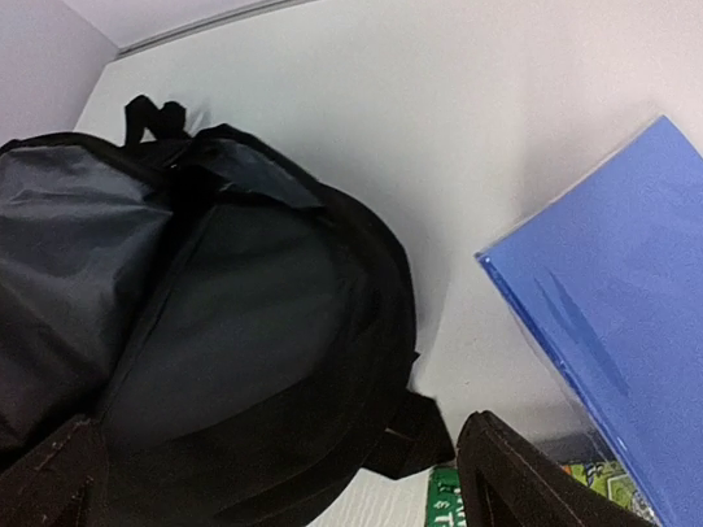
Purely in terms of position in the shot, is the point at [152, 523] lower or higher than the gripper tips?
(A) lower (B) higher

(A)

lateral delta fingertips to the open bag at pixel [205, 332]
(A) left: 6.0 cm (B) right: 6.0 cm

(A)

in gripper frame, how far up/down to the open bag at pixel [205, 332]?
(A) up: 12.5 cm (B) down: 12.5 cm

(B)

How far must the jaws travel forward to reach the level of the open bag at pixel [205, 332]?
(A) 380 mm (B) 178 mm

(B)

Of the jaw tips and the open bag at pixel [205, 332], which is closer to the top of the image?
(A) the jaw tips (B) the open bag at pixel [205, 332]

(B)

